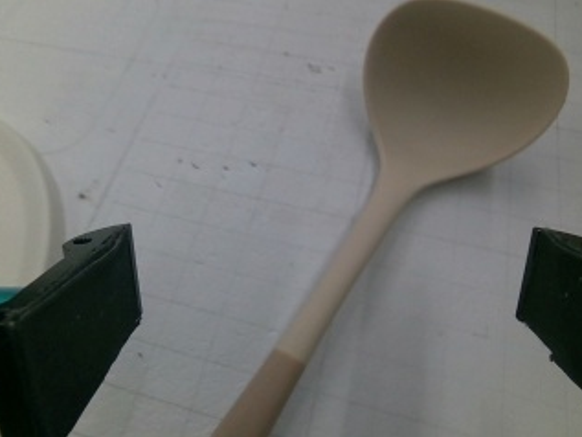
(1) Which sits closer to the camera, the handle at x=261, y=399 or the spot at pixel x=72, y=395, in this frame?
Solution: the spot at pixel x=72, y=395
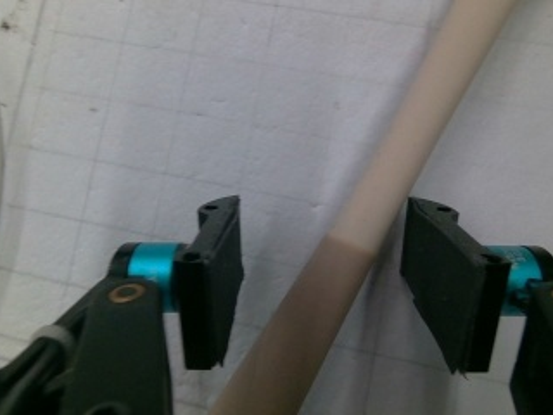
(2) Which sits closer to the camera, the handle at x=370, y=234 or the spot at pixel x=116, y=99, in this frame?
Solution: the handle at x=370, y=234
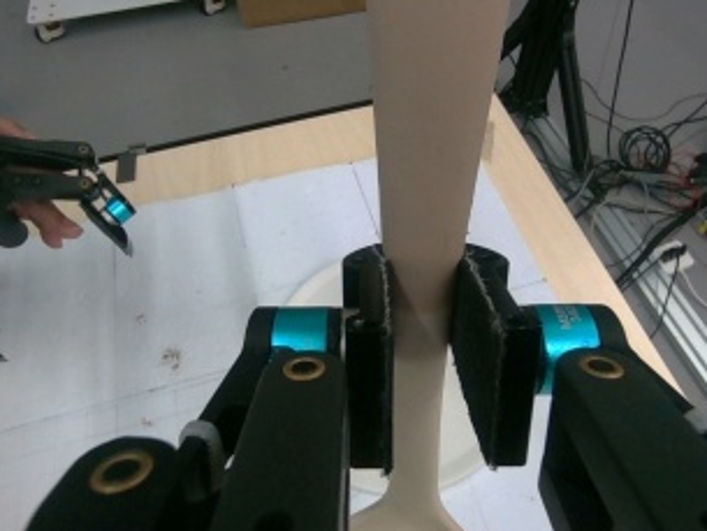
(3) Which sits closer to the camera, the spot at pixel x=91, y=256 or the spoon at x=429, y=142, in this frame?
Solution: the spoon at x=429, y=142
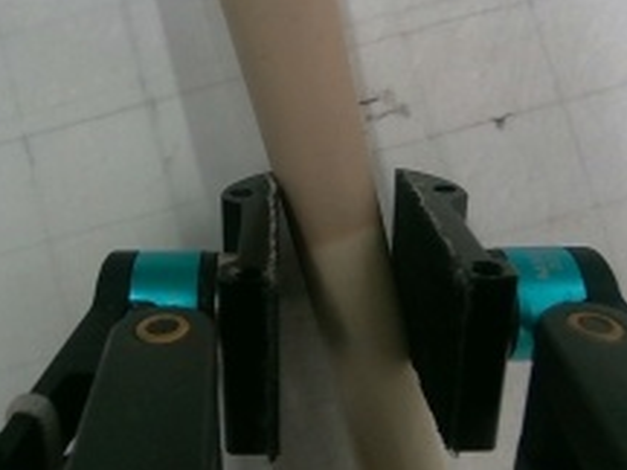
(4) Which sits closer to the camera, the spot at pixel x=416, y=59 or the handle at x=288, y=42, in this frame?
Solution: the handle at x=288, y=42
